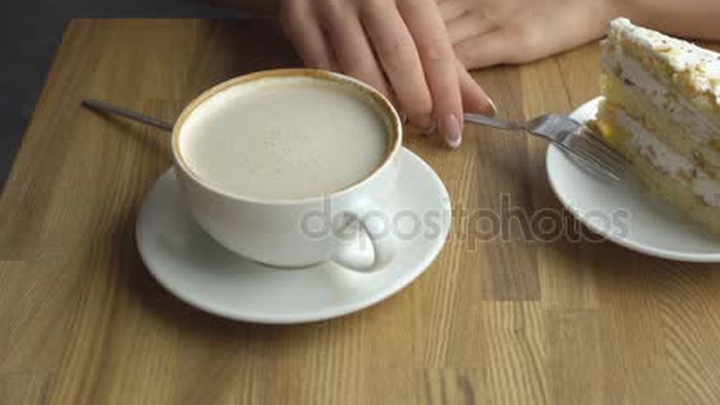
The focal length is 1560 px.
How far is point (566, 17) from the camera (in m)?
0.950
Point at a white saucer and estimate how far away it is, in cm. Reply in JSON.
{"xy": [287, 288], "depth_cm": 76.3}
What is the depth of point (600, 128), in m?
0.872
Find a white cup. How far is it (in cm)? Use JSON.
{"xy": [302, 215], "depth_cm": 73.1}
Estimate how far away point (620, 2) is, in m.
0.962
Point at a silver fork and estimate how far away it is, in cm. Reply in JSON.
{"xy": [568, 142], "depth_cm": 85.5}
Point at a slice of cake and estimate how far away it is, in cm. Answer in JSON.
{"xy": [709, 130], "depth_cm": 80.3}
